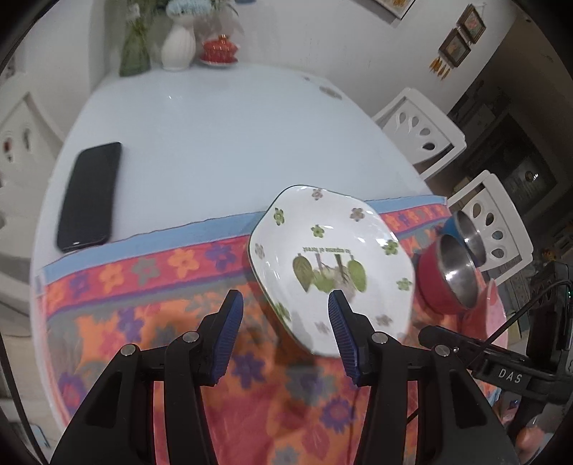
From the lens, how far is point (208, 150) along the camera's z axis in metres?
0.280

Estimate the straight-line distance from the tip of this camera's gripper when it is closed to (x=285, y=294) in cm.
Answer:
6.1

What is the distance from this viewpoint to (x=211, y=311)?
0.173 meters

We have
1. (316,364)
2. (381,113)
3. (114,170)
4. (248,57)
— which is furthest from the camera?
(381,113)

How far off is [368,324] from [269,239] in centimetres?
13.6

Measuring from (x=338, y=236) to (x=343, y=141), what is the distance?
0.879 feet

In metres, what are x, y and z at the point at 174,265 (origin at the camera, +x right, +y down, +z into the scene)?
(-0.100, 0.024, 0.182)

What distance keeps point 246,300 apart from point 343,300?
0.108m

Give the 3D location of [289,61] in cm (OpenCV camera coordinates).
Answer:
(2.0, -62.6, 58.9)

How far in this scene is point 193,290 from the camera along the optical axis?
6.96 inches

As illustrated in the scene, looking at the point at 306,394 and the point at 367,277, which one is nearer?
the point at 306,394

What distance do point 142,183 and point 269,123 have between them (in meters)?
0.250

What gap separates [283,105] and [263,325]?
1.464 ft

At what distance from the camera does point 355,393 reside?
17.1 centimetres

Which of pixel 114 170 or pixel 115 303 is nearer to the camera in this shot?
pixel 115 303

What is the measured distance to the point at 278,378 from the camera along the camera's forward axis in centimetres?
16.2

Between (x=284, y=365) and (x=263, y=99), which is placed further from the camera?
(x=263, y=99)

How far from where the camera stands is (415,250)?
0.310 m

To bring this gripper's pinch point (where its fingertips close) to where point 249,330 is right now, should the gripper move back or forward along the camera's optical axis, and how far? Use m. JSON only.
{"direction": "forward", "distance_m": 0.046}

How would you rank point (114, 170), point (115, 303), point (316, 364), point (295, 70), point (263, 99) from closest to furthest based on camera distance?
point (115, 303)
point (316, 364)
point (114, 170)
point (263, 99)
point (295, 70)

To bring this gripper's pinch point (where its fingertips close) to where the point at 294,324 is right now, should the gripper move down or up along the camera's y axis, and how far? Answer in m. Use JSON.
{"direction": "down", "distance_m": 0.031}

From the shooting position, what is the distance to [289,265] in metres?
0.216

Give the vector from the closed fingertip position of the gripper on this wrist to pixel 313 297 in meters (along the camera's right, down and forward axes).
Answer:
(0.029, 0.021, 0.075)

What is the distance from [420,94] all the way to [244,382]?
1.016m

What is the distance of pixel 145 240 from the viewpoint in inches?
7.17

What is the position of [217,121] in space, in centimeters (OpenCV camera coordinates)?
(-11.2, -20.0, 32.2)

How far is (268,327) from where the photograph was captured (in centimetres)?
18.2
